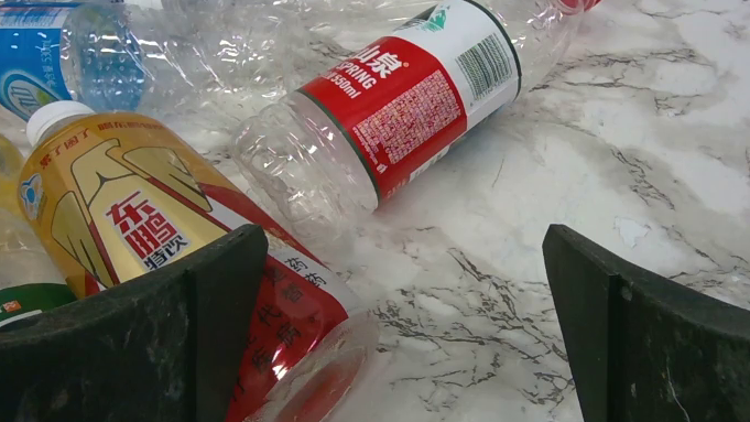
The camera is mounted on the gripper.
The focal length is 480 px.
What sign is the yellow bottle at [25, 295]'s horizontal offset from centre if rightward counts as positive, negative or positive? negative
Suppose I mirror this picture across its vertical axis. Would the yellow bottle at [25, 295] then appear on the right or left? right
